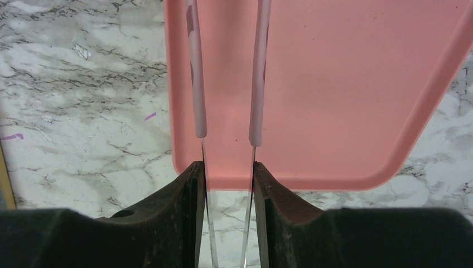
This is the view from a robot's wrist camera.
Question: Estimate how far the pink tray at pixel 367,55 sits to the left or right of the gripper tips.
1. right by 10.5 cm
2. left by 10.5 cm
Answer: 1.

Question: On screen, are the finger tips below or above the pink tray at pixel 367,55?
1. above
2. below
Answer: 2.

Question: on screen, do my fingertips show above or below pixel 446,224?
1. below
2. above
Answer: 2.

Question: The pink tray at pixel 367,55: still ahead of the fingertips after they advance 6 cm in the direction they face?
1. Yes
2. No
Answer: 1.

